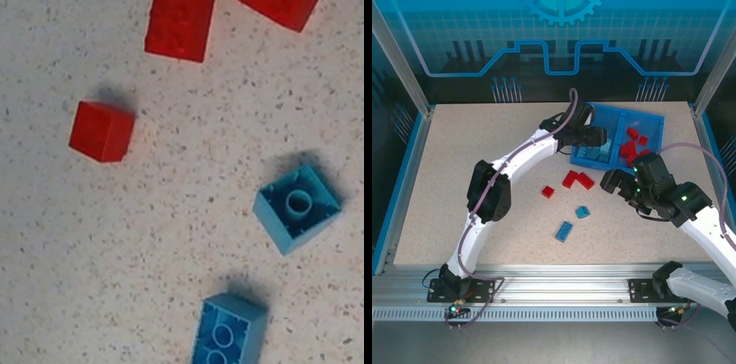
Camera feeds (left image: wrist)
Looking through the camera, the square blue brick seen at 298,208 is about 31.0 centimetres away.
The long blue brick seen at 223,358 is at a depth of 32.7 centimetres.
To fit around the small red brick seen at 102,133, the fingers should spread 3.6 centimetres.
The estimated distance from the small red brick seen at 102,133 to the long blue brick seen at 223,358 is 15.2 centimetres.
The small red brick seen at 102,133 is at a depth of 36.5 centimetres.
